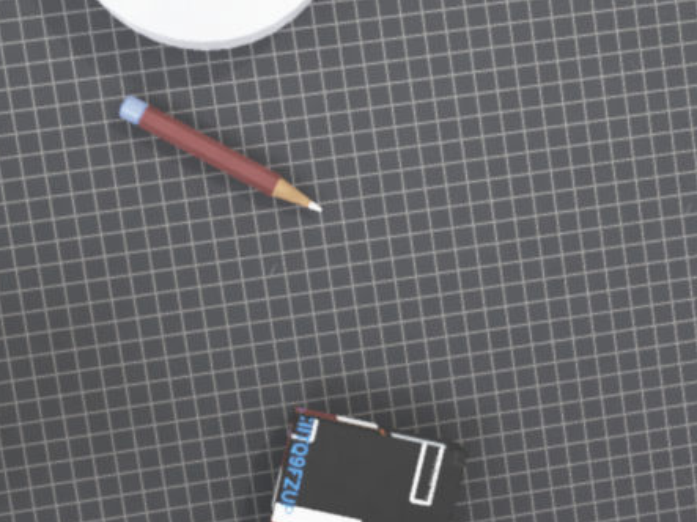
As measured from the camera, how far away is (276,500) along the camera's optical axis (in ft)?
1.684

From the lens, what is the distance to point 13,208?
528mm

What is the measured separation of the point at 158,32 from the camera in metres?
0.506

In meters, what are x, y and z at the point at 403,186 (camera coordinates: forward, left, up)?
(0.538, -0.023, 0.031)

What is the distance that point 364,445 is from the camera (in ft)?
1.674

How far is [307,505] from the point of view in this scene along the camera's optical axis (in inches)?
20.05

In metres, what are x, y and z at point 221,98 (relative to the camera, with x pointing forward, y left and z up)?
(0.532, 0.053, 0.067)

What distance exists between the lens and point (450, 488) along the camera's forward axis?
1.683 ft

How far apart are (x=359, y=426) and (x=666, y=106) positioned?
0.623ft

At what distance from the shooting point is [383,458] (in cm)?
51.1

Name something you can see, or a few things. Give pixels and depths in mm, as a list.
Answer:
- pencil (211,151): 523 mm

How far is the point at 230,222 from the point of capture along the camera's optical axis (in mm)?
533
